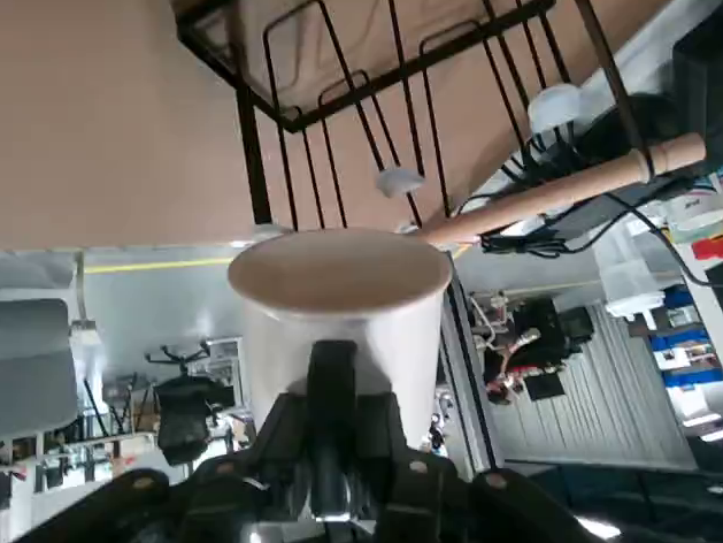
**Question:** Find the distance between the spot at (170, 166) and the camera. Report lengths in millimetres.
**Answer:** 426 millimeters

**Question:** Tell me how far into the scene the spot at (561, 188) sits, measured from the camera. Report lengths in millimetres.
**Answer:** 220 millimeters

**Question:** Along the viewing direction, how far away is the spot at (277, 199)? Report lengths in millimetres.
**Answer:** 526 millimeters

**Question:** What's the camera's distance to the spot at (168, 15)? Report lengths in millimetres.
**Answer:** 279 millimeters

